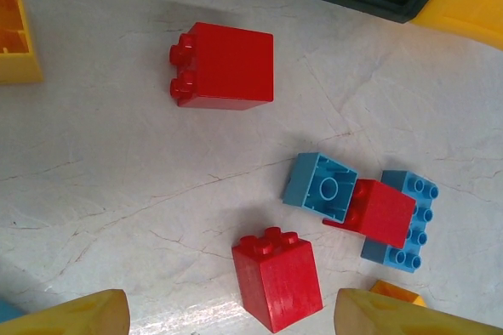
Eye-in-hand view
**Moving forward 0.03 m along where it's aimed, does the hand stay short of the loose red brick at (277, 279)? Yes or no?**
Yes.

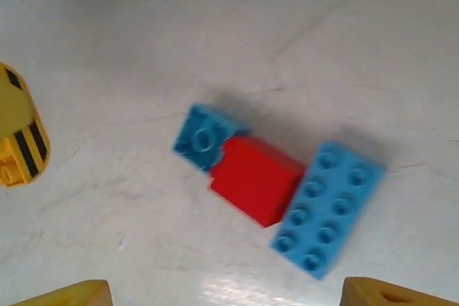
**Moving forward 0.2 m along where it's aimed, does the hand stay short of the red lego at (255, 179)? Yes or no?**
No.

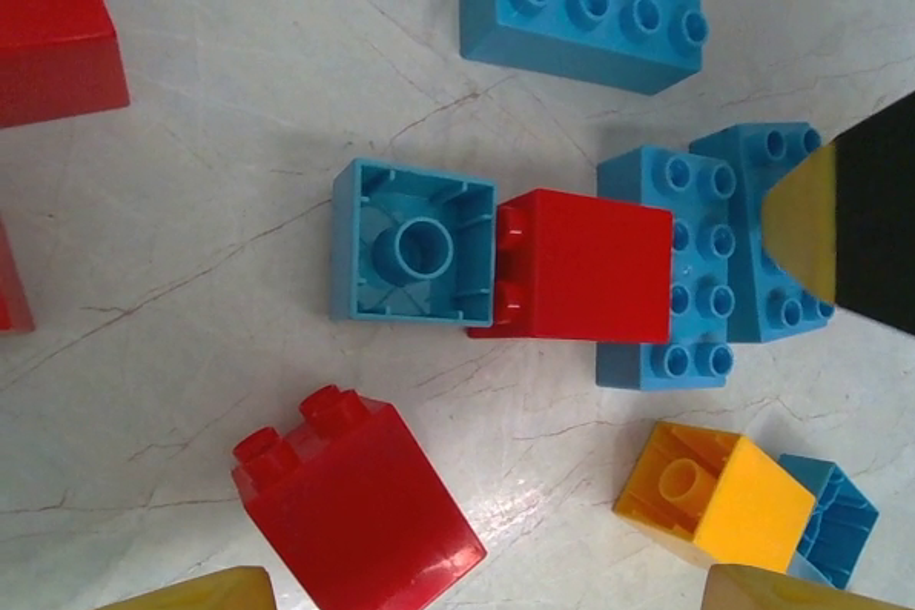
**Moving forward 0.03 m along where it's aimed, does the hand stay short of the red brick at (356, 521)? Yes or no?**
No.

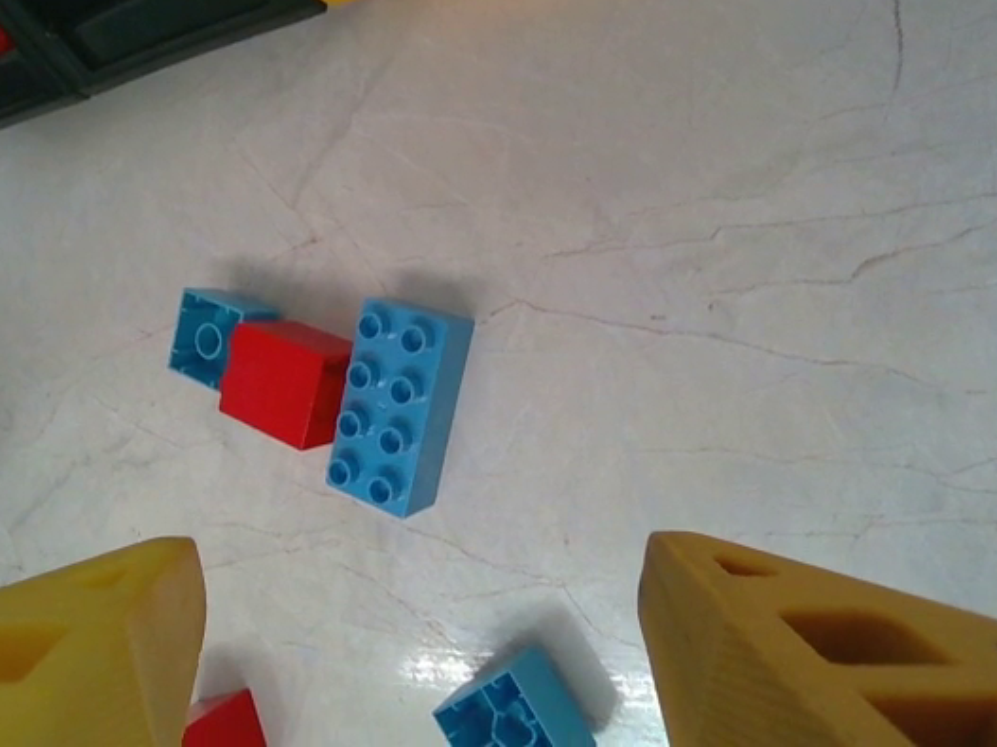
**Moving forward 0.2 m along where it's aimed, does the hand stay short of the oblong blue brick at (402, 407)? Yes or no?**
No.

